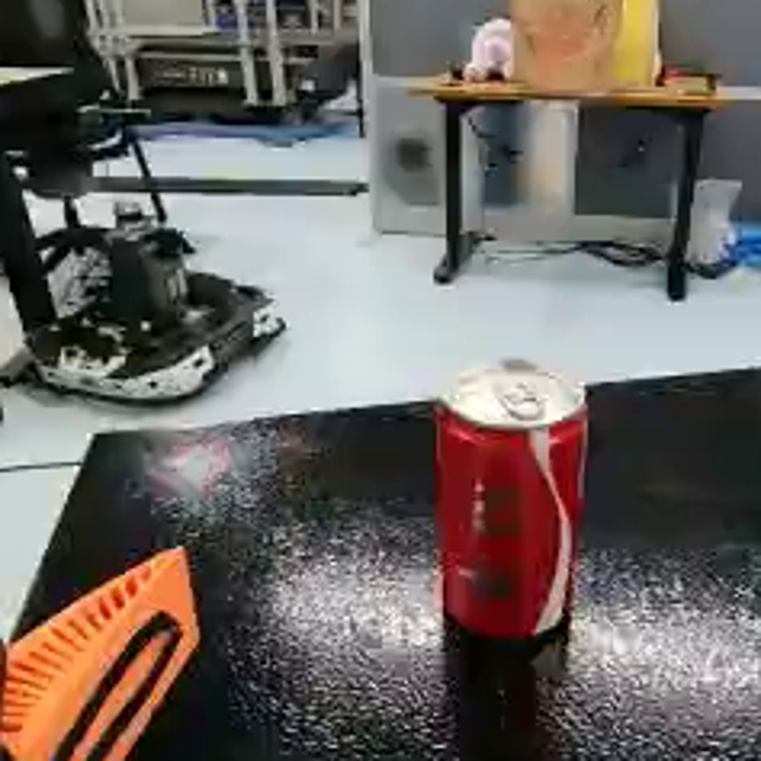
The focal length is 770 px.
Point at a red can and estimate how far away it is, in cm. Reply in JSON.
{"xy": [512, 419], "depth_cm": 27.2}
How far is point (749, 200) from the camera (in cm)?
315.8
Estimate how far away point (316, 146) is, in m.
5.128
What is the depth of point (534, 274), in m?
3.068
